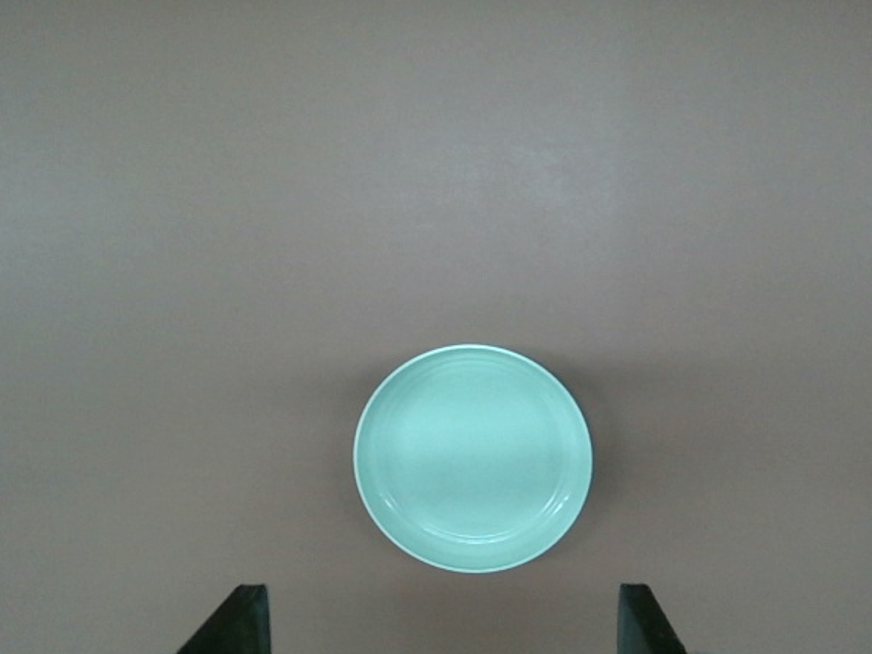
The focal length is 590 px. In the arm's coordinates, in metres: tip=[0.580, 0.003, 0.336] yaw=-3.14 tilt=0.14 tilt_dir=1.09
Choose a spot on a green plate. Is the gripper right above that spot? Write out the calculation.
Green plate: at (472, 457)
Where the gripper would land: (495, 365)
Offset right in the image ≈ -0.020 m
Offset up in the image ≈ -0.080 m
Image right, in the arm's axes = (cos(yaw), sin(yaw)) = (cos(-3.14), sin(-3.14)) = (-1.000, -0.002)
Image up, in the arm's axes = (-sin(yaw), cos(yaw)) = (0.002, -1.000)
Move = offset right × image right + offset up × image up = -0.020 × (-1.000, -0.002) + (-0.080) × (0.002, -1.000) = (0.020, 0.080) m
Goal = tip + move = (0.580, 0.003) + (0.020, 0.080) = (0.600, 0.083) m
Distance to move = √(0.020² + 0.080²) = 0.082 m
Lined up (within 0.02 m)? 0.082 ≥ 0.02, so no
